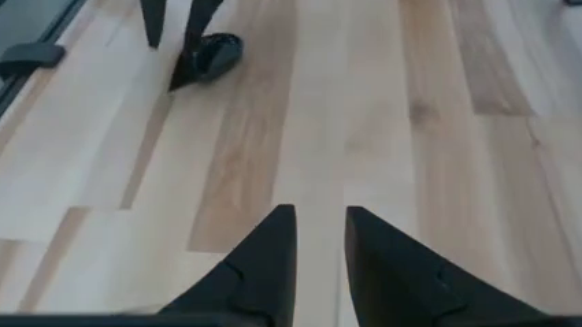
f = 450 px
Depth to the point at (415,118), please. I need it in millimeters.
Approximately 314 mm.
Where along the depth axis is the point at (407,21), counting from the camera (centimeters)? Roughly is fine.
Approximately 39 cm.
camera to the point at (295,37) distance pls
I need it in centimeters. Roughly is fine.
Approximately 39 cm.
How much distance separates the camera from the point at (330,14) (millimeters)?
Approximately 405 mm.
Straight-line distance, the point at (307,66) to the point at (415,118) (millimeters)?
Approximately 99 mm.
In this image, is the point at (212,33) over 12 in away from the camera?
Yep.
